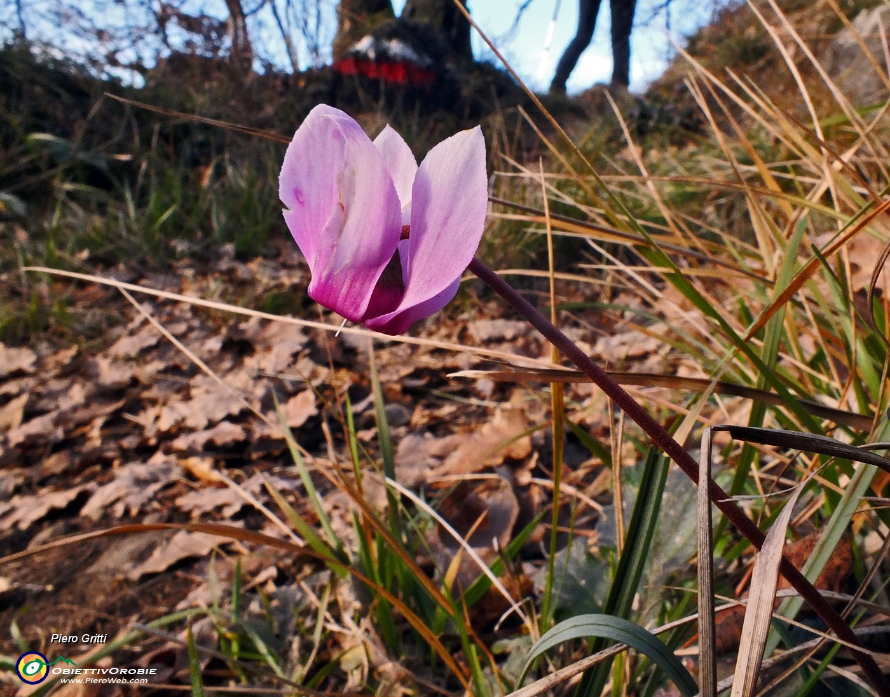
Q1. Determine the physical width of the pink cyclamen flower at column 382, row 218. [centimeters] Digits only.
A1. 2.4

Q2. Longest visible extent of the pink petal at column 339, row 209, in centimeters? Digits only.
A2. 2.3

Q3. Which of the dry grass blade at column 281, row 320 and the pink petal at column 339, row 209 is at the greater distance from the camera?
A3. dry grass blade

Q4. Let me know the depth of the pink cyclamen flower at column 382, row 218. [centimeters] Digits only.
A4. 7.2

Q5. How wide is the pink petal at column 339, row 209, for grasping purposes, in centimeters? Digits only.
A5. 1.2

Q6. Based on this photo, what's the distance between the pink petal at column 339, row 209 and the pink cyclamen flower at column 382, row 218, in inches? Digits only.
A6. 0.2

